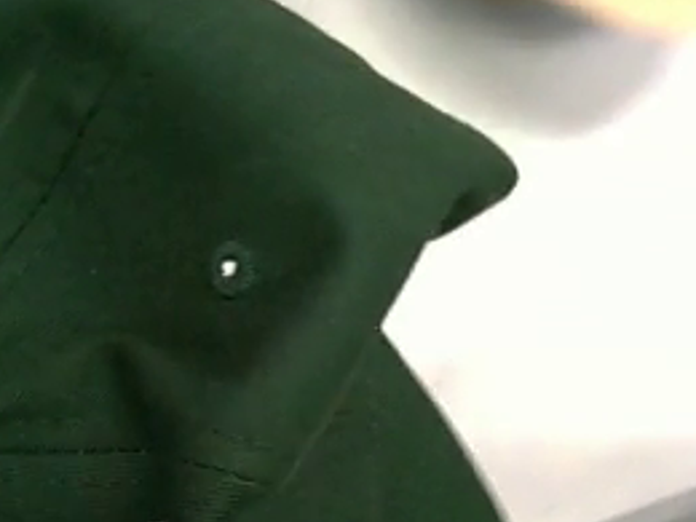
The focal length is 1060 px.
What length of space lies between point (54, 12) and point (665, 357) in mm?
498

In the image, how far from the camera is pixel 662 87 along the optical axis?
2.115 ft

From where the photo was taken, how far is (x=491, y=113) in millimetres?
574

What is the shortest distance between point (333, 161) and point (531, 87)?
0.448 m

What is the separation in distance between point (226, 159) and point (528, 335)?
0.414m

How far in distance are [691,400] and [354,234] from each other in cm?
49.5

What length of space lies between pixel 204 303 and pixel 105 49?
4.2cm

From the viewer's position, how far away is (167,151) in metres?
0.162

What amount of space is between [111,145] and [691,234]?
0.523 m

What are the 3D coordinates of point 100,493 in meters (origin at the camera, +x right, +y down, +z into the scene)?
(-0.036, 0.034, 0.149)

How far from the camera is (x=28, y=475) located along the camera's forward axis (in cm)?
14.9

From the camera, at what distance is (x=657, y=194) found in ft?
2.051

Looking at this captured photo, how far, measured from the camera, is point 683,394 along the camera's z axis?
604 mm

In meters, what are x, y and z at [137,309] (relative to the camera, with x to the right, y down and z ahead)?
(-0.032, 0.007, 0.158)

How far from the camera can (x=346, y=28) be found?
0.538 metres

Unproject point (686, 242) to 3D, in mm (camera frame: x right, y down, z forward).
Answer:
(191, -8, 629)

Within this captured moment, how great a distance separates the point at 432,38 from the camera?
0.564 meters

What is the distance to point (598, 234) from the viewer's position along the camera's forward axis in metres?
0.595
